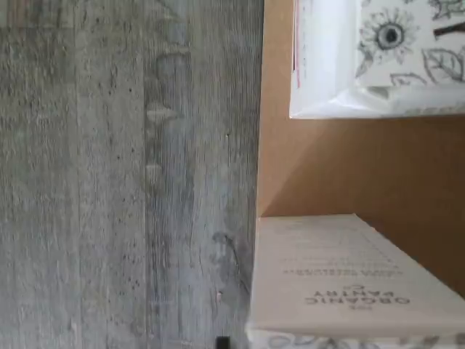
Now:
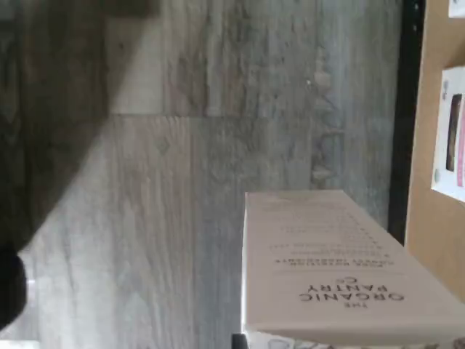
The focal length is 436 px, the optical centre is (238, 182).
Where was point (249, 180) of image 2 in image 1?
[53, 122]
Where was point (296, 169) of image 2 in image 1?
[121, 105]
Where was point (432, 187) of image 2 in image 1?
[291, 116]
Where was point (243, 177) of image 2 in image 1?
[44, 117]
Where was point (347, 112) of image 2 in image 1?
[193, 20]
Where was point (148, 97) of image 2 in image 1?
out of view
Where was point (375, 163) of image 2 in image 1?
[238, 98]
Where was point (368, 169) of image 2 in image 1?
[227, 106]
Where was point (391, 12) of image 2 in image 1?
out of view
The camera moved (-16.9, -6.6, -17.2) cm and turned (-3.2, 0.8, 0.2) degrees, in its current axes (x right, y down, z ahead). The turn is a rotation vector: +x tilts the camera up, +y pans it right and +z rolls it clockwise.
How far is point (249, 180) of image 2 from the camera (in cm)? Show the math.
In image 1: (53, 122)
Lens distortion: small
With the camera's turn undone = (53, 122) rotated by (3.2, -0.8, -0.2) degrees = (44, 97)
Disparity in x = 44 - 249 = -205 px
Pixels from centre = 44 - 238 = -194 px
Depth = (focal length * move right - pixels from centre * move ahead) / disparity = (436 * (-16.9) - (-194) * (-17.2)) / (-205) = (-7368.4 - 3336.8) / (-205) = -10705.2 / (-205) = 52.2 cm
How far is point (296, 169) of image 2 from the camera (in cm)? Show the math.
In image 1: (121, 105)
Lens distortion: small
With the camera's turn undone = (121, 105) rotated by (3.2, -0.8, -0.2) degrees = (113, 80)
Disparity in x = 113 - 296 = -183 px
Pixels from centre = 113 - 238 = -125 px
Depth = (focal length * move right - pixels from centre * move ahead) / disparity = (436 * (-16.9) - (-125) * (-17.2)) / (-183) = (-7368.4 - 2150) / (-183) = -9518.4 / (-183) = 52.0 cm
